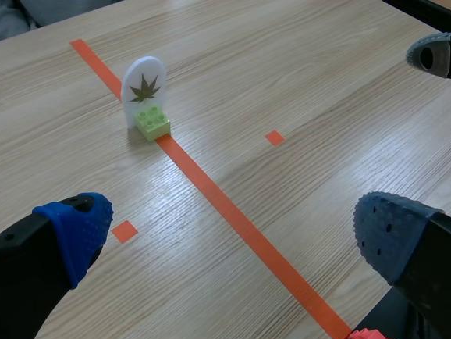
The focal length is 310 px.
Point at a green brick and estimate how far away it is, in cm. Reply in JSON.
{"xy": [152, 123], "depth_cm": 36.4}
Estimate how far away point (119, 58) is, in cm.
45.6
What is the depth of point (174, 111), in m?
0.407
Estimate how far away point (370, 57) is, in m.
0.491
